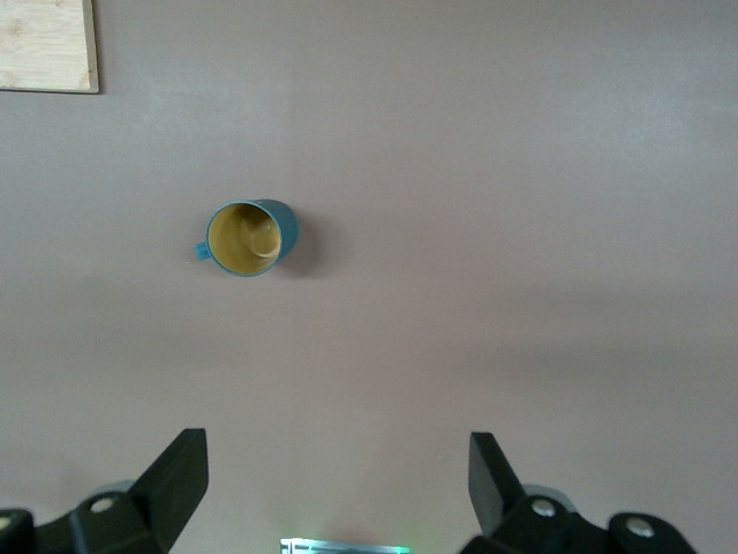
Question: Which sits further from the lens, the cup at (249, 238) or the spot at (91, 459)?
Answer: It would be the spot at (91, 459).

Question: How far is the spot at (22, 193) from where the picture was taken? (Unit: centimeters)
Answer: It's 57.5 centimeters away.

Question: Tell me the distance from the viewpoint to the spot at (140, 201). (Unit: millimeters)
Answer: Roughly 570 millimeters.

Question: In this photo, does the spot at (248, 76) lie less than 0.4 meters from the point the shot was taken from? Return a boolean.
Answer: false

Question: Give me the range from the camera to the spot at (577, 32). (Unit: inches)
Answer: 19.7 inches or so.

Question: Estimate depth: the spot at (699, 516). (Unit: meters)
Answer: It's roughly 0.632 meters from the lens.

